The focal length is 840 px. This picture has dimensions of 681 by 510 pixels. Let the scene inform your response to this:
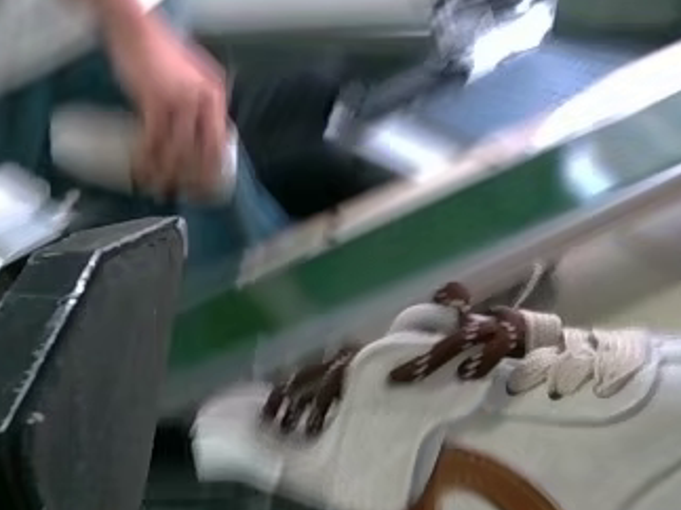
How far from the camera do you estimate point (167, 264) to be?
10.1 centimetres

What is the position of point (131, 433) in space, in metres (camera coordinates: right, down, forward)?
(-0.020, 0.017, 0.082)

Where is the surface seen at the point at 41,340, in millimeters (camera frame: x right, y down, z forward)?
(-24, 7, 68)

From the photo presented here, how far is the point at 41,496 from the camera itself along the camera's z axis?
6.3 cm

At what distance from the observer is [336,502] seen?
0.253m

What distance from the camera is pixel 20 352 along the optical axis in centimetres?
6.7

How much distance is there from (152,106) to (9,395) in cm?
60.0

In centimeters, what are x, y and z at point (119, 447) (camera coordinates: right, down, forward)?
(-2.0, 1.8, 7.8)

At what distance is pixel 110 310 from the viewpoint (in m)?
0.078

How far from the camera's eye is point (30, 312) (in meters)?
0.072

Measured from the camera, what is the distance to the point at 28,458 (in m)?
0.061

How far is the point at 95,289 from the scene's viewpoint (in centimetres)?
7.6

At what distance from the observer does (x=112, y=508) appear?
77mm
